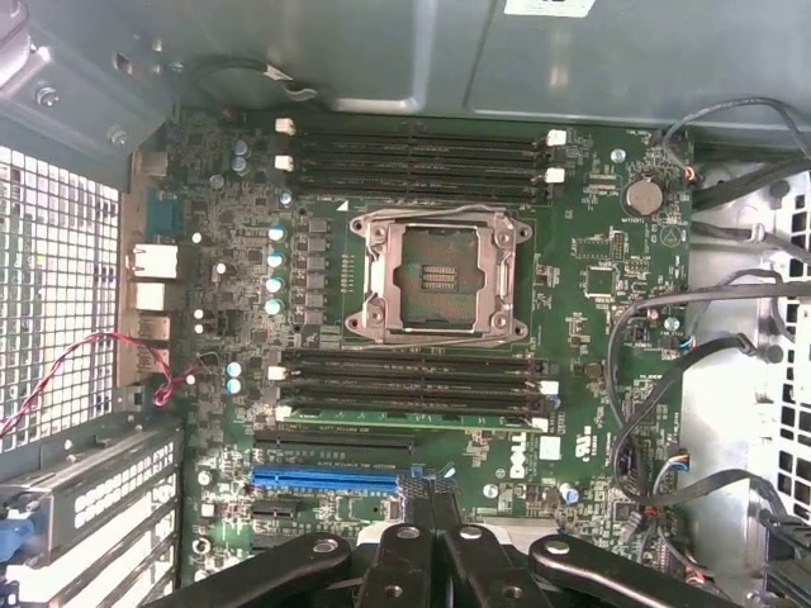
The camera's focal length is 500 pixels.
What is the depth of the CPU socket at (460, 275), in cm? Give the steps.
Actual size ≈ 8.5 cm
Opposite edges: (365, 272), (514, 278)
Size in pixels = √((514 - 365)² + (278 - 272)²) = 149 px
Depth = focal length × actual size / size in pixels = 500 × 8.5 / 149 = 28.5 cm
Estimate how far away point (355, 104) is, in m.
0.285
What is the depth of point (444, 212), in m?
0.285
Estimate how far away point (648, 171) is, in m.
0.288
